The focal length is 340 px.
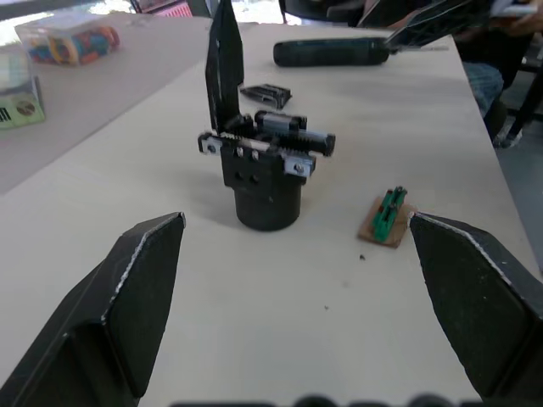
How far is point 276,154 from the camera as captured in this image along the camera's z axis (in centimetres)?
19.9

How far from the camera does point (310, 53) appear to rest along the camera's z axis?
0.491m

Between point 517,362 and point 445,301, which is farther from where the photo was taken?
point 445,301

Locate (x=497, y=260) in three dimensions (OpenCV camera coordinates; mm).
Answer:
(46, 12, 68)

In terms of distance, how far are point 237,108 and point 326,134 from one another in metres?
0.062

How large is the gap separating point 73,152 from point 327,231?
276 millimetres

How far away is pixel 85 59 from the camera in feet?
1.700

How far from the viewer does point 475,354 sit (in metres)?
0.072

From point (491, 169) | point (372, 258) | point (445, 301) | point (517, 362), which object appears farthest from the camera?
point (491, 169)

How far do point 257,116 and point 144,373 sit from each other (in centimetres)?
18.5

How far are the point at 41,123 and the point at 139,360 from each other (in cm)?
43.3

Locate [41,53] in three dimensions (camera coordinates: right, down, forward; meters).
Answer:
(-0.365, -0.234, 0.527)

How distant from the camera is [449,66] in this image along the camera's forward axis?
0.505 metres

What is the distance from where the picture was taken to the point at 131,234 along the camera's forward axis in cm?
7.7

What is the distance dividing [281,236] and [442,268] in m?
0.160

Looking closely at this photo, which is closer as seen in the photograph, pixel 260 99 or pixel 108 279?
pixel 108 279

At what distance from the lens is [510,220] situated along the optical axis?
24.4cm

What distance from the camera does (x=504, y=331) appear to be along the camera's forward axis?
63 millimetres

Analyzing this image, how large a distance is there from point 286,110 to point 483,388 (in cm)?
36.5

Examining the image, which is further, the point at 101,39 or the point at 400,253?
the point at 101,39

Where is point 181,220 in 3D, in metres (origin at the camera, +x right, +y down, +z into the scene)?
(-0.027, 0.006, 0.099)

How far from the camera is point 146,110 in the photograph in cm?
41.9

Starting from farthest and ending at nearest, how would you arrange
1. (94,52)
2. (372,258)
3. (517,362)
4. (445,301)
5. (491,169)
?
(94,52)
(491,169)
(372,258)
(445,301)
(517,362)
